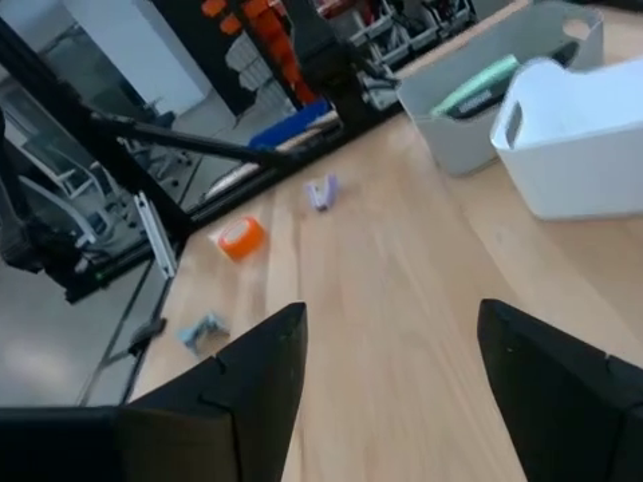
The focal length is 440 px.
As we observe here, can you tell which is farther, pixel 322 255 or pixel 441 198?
pixel 322 255

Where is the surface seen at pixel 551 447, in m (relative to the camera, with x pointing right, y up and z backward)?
(0.040, -0.036, -0.072)

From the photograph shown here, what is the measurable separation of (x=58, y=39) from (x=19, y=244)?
5.018 meters

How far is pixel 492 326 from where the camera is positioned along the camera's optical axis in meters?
0.094

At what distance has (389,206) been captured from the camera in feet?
1.637

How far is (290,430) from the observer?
0.088 meters

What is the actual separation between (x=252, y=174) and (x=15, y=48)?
1.191 feet

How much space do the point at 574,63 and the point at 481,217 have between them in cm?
16.7

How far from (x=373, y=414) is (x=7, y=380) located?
12.505 ft

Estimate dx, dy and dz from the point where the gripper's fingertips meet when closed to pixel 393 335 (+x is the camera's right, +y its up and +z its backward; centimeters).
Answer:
(4.2, -5.9, -24.9)

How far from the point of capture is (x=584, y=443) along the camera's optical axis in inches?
2.46

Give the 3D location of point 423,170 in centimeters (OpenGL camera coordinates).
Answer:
(12.5, 8.5, -51.6)

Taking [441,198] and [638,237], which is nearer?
[638,237]

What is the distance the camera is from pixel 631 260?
0.284 m

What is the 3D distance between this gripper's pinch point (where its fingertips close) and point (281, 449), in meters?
0.042

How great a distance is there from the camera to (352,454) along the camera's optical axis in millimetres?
298

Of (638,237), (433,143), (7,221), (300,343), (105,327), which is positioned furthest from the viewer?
(105,327)

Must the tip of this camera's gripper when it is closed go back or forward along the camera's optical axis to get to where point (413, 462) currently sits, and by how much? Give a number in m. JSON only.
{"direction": "forward", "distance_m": 0.162}

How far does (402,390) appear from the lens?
313 millimetres

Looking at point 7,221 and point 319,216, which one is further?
point 7,221

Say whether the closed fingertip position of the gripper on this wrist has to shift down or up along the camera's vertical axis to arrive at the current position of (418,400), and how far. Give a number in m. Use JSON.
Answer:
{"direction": "down", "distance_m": 0.094}

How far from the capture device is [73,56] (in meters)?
4.792

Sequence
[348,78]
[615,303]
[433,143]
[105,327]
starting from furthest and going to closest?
1. [105,327]
2. [348,78]
3. [433,143]
4. [615,303]

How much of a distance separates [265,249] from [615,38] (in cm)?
50.5

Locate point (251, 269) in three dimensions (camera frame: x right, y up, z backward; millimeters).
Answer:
(-90, -38, -573)

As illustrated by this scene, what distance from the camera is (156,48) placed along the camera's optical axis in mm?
4802

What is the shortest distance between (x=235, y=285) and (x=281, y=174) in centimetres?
24.2
